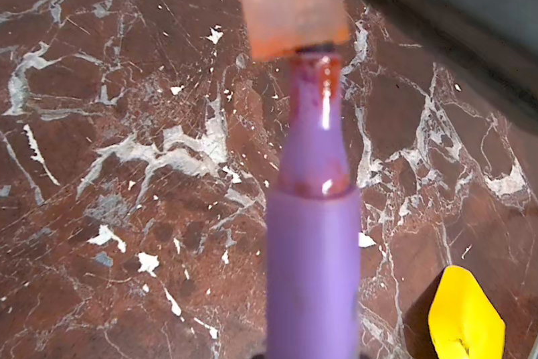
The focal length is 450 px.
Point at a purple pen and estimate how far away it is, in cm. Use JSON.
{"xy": [314, 197], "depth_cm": 6.5}
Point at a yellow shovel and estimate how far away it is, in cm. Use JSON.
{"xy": [466, 325], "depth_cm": 28.9}
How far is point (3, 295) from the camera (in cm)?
18.8
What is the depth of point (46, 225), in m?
0.207
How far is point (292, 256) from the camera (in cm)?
6.5
